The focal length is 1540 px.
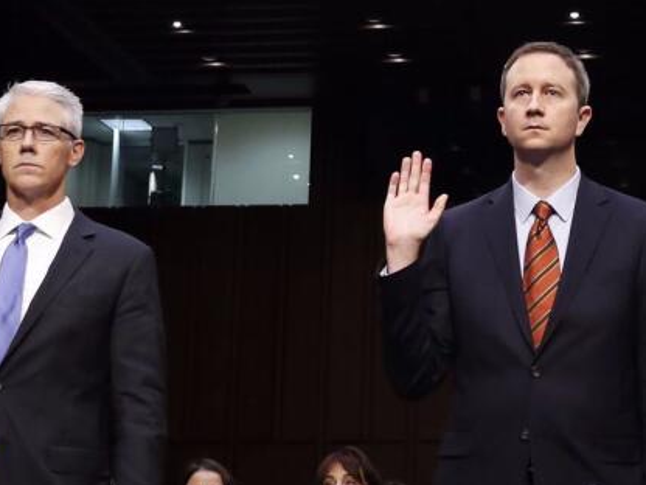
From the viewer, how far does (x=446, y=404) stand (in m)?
11.9

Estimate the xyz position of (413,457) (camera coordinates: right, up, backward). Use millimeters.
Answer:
(704, -1678, -11991)

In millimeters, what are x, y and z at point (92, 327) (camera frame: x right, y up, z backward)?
(-373, -139, -2597)

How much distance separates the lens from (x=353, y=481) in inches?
207

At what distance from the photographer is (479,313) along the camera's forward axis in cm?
246

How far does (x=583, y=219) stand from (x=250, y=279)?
10270mm

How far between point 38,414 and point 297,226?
10.3m

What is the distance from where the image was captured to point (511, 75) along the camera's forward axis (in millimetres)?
2527

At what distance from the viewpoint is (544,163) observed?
8.37ft

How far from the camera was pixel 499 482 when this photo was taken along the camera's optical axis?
2.32m

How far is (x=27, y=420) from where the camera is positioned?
8.20 feet

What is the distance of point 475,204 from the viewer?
264 cm

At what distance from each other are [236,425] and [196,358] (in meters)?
0.67

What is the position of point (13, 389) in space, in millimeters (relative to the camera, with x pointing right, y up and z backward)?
(-486, -234, -2530)

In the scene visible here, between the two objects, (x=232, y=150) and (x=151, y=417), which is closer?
(x=151, y=417)

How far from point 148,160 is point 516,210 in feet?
35.3

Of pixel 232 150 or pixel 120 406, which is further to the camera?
pixel 232 150

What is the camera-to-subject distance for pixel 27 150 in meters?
2.66

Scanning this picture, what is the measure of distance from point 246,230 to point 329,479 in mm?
7667

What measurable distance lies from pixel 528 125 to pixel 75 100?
816mm
